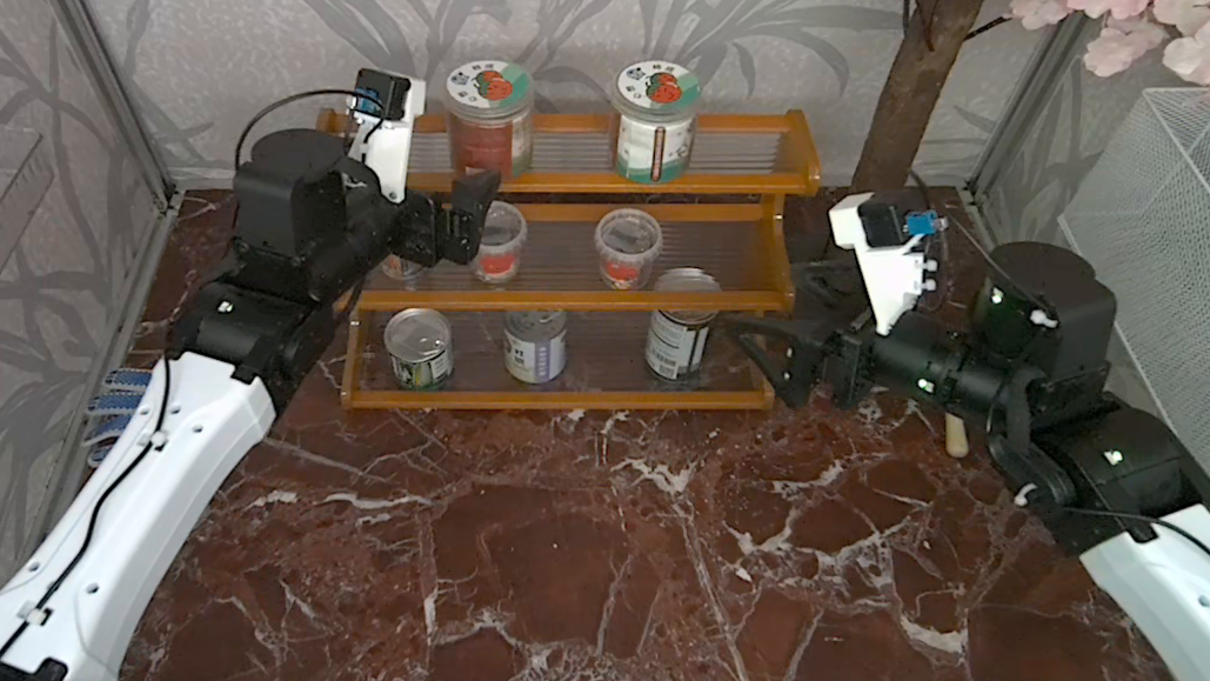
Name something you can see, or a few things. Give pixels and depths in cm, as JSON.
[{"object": "purple flower seed can", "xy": [535, 341], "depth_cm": 95.7}, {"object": "green corn seed can", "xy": [416, 339], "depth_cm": 97.4}]
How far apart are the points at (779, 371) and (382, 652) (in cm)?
49.1
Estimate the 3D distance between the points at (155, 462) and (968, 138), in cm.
114.2
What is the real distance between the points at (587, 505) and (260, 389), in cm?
50.8
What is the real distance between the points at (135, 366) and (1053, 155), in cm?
118.9
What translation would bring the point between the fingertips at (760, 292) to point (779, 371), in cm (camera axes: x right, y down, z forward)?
-0.1, 5.4, -5.5
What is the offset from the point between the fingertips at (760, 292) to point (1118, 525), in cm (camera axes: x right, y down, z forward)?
13.5, 11.5, -21.3
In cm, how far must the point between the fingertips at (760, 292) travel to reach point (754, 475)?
35.7
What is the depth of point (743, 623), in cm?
85.2
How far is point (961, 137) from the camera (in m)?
1.216
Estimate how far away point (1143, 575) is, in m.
0.455
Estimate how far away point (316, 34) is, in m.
1.089
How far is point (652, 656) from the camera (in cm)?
83.0
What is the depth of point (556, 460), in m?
0.965
